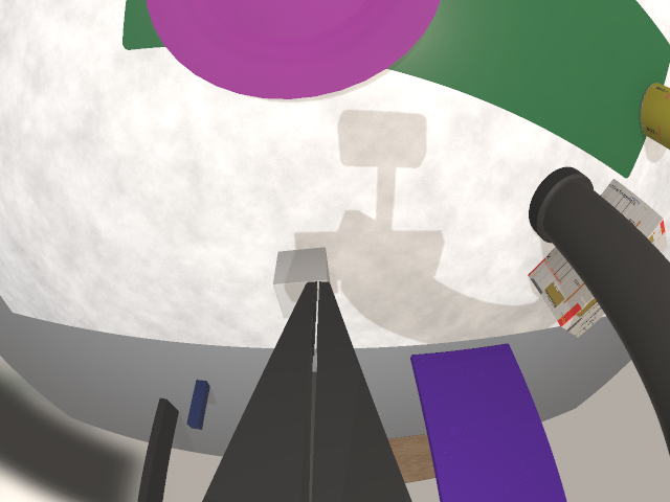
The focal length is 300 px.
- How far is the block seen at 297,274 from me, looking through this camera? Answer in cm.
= 26
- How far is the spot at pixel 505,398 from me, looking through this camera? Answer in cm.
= 131
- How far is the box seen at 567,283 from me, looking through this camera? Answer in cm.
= 27
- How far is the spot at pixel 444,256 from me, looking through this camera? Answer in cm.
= 31
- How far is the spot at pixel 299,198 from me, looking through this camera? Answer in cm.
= 26
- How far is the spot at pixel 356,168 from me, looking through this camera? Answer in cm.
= 24
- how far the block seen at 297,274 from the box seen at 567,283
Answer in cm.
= 31
